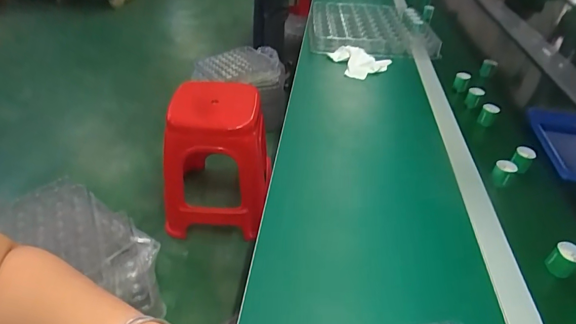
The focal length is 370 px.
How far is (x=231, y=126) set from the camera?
3.756ft

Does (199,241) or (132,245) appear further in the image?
(199,241)

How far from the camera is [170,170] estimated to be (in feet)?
4.030

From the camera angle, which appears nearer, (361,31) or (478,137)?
(478,137)

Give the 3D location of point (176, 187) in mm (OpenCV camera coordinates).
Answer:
(-379, 87, 1258)

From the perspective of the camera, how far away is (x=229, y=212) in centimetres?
129.9

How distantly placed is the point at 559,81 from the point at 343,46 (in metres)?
1.247

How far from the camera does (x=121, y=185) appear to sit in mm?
1859

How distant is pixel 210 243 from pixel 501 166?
0.997 m

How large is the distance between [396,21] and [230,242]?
91.9 cm

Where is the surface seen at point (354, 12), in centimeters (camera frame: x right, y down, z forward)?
(20.2, -45.7, 112.8)

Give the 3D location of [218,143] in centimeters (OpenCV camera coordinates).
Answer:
(-21.9, -6.0, 116.1)

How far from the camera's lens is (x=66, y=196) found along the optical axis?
0.948 metres

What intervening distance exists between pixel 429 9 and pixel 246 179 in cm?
82.8

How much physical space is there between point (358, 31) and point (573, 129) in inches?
27.02

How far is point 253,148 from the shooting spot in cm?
119.5

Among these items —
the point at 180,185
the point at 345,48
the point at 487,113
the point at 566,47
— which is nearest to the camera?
the point at 487,113

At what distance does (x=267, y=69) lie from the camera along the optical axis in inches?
70.19

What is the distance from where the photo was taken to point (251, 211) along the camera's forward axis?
1334 mm

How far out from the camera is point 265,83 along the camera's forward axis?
177.5cm

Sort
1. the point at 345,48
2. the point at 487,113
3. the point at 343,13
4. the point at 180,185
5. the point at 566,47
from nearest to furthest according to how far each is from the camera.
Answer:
1. the point at 487,113
2. the point at 345,48
3. the point at 343,13
4. the point at 180,185
5. the point at 566,47

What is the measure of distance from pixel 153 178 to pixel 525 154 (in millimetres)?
1602
